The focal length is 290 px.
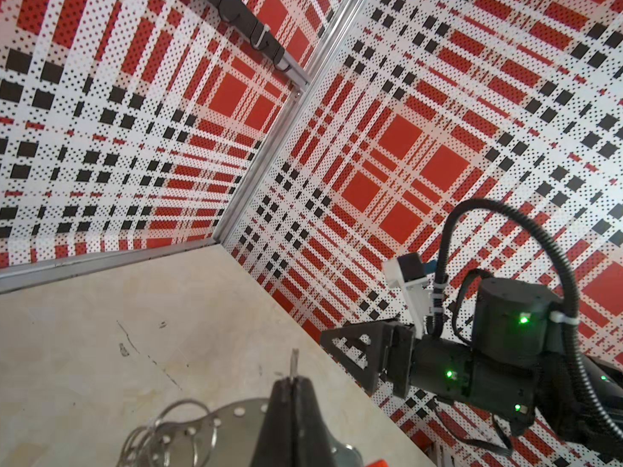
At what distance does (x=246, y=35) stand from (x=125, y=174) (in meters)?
0.300

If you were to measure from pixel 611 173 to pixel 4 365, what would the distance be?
0.953 meters

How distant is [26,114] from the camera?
31.8 centimetres

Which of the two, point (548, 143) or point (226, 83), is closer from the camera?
point (226, 83)

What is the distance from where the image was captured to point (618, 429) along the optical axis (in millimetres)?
250

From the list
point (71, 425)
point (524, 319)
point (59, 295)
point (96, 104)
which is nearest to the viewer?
point (524, 319)

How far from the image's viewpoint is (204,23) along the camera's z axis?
1.356ft

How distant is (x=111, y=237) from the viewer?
0.544 metres

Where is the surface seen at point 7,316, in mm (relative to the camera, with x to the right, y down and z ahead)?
(-390, 99, 340)

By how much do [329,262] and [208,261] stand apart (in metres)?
0.306

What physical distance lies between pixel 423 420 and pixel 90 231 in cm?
82.3

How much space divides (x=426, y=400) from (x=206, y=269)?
1.964ft

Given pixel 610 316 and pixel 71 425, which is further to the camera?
pixel 610 316

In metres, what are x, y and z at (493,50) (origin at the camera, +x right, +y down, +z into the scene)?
(0.355, -0.337, 0.588)

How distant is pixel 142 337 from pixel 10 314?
162 mm

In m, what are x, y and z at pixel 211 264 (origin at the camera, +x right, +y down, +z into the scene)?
(-0.245, 0.072, 0.684)

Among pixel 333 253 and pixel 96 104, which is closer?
pixel 96 104

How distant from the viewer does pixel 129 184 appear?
1.652 ft

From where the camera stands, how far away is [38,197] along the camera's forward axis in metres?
0.392

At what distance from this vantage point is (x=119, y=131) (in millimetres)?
424

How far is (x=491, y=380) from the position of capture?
0.951 feet

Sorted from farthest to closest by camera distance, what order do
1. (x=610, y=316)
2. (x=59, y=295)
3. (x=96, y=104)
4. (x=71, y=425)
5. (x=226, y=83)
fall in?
(x=610, y=316), (x=226, y=83), (x=59, y=295), (x=96, y=104), (x=71, y=425)

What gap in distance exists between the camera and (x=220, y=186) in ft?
2.351
